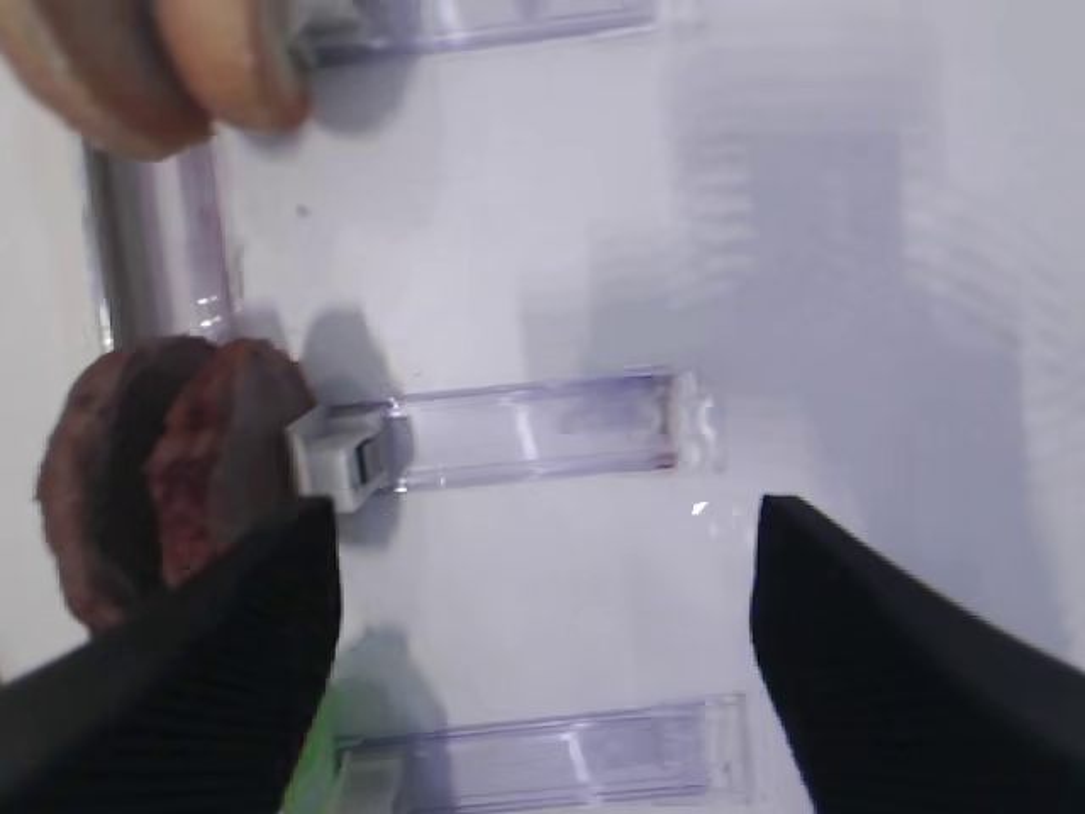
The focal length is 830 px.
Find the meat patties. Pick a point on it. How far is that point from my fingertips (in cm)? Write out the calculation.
Where the fingertips would meet: at (544, 550), depth ≈ 12.2 cm
Meat patties: at (153, 475), depth ≈ 20.4 cm
Forward = object depth - fingertip depth = 20.4 - 12.2 = 8.2 cm
Right of the fingertips ≈ -9.6 cm
Down from the fingertips ≈ -0.2 cm
Straight-line distance = √(forward² + right² + down²) = √(8.2² + (-9.6)² + (-0.2)²) = 12.6 cm
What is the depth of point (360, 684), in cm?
31.3
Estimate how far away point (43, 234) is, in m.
0.289
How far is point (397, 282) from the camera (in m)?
0.286
